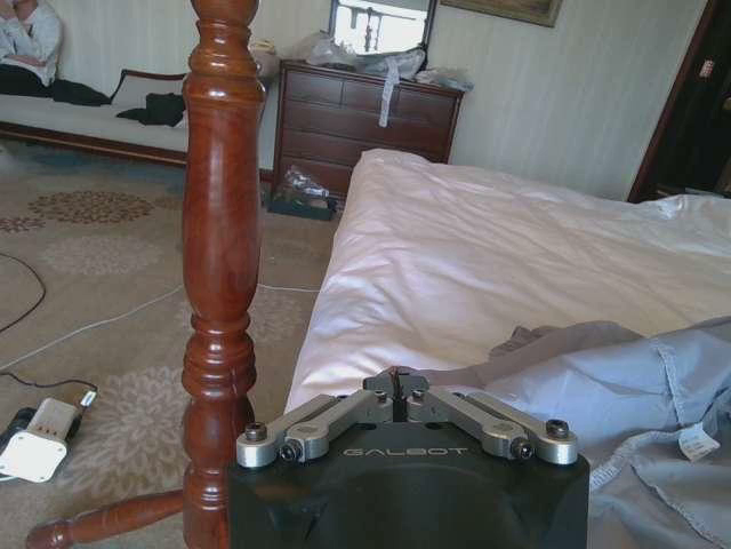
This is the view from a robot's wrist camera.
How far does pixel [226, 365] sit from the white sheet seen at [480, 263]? 396 mm
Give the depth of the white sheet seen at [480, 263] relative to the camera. 682 mm
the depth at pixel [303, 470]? 126 mm
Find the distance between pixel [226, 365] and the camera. 617 mm
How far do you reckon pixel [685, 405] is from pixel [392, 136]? 2836 mm
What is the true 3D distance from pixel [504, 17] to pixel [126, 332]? 3122 mm
